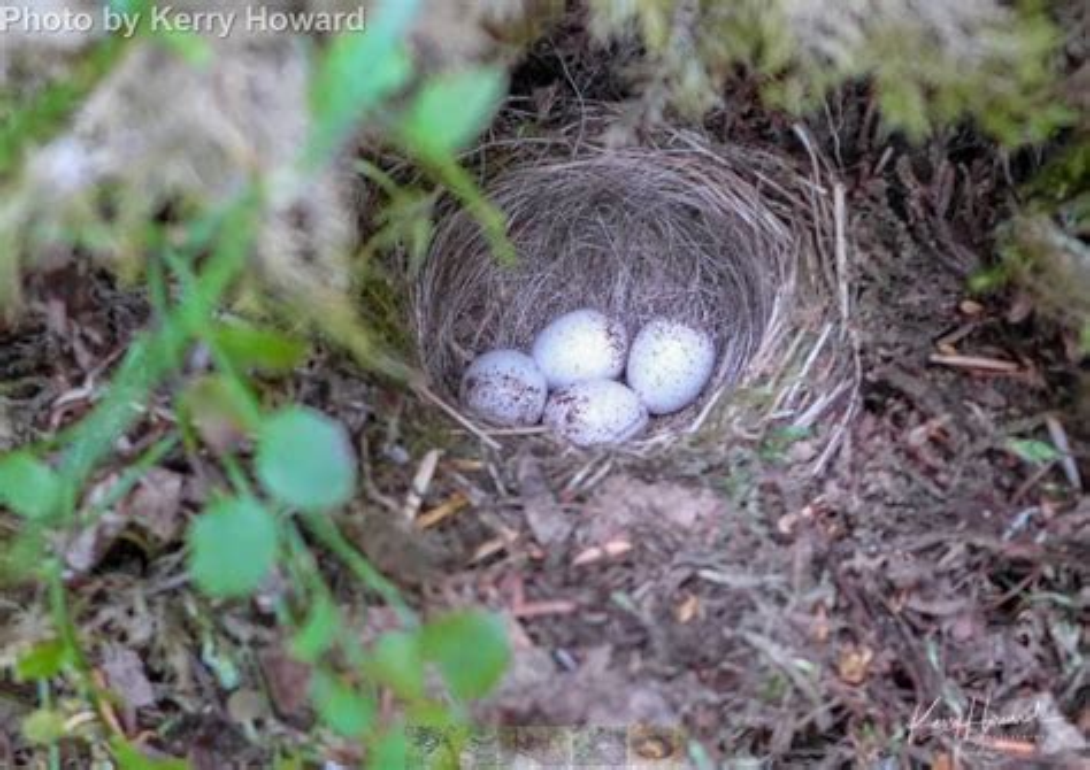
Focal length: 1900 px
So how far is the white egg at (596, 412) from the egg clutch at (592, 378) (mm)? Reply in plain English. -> Close to 15 mm.
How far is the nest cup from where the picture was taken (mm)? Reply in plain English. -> Its depth is about 358 mm.
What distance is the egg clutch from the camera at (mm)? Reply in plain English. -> Looks like 346 mm.
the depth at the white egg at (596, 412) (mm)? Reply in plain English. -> Estimated at 333 mm.
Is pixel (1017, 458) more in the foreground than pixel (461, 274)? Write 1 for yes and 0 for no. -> 1
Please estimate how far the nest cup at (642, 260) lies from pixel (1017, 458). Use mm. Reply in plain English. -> Just about 99 mm.
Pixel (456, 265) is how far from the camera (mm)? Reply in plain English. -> Maybe 344 mm.
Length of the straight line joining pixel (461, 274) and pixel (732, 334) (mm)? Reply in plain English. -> It comes to 51 mm.
